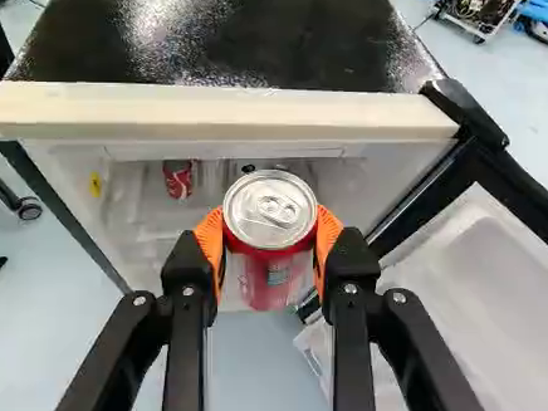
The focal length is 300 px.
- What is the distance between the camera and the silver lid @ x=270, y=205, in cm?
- 17.6 centimetres
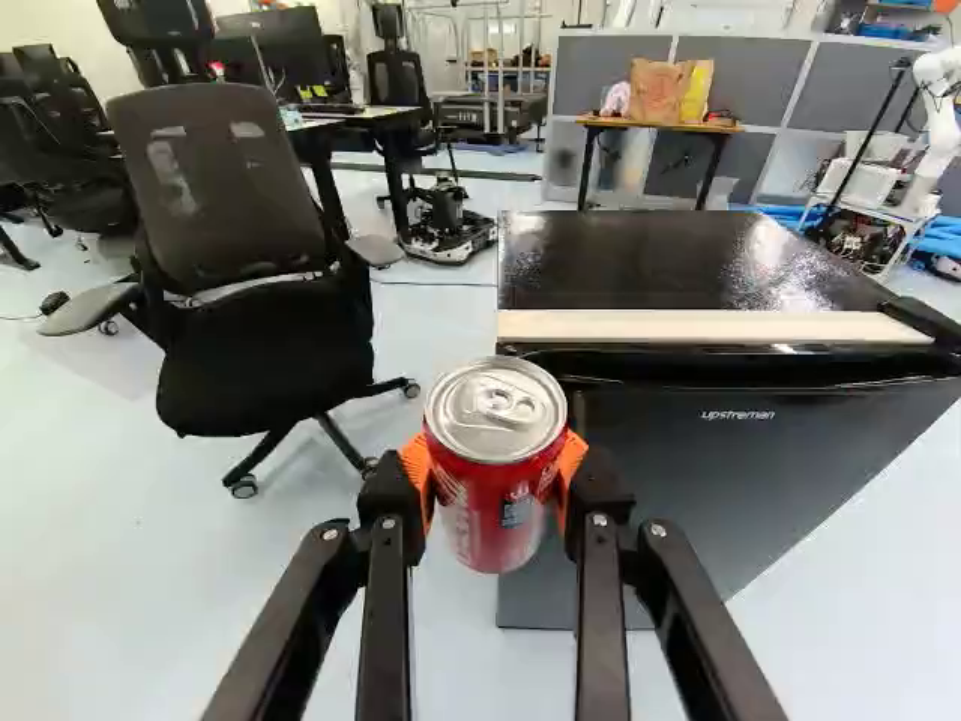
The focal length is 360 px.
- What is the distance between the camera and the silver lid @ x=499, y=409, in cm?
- 14.3 centimetres
